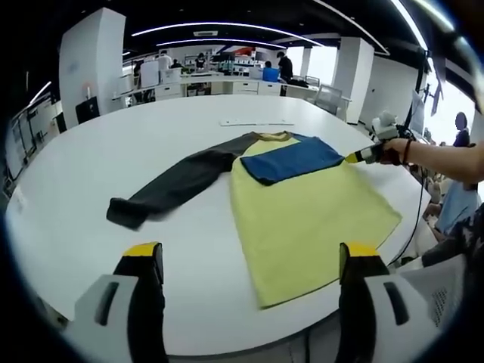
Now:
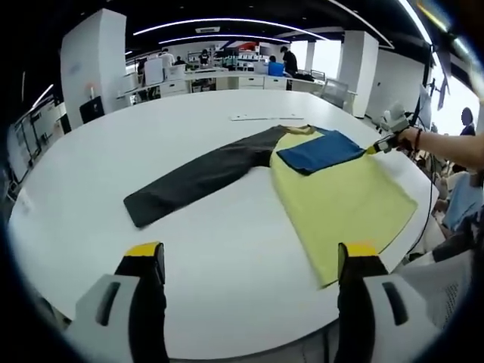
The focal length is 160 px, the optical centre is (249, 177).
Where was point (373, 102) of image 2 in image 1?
[367, 108]
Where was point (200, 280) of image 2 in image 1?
[183, 279]
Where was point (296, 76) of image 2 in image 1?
[290, 81]
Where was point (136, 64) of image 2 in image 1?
[133, 66]
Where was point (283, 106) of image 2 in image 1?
[275, 111]
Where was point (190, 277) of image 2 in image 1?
[173, 276]
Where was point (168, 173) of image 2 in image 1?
[157, 176]
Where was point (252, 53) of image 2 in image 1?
[248, 58]
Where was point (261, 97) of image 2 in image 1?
[253, 103]
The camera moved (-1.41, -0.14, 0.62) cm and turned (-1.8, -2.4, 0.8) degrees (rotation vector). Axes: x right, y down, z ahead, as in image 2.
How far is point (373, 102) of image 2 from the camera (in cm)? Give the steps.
Match in image 1: (367, 108)
Lens distortion: too large to triangulate
Estimated depth ≈ 347.2 cm
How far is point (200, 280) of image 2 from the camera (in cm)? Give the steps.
Match in image 1: (183, 279)
Lens distortion: too large to triangulate
Estimated depth ≈ 15.8 cm
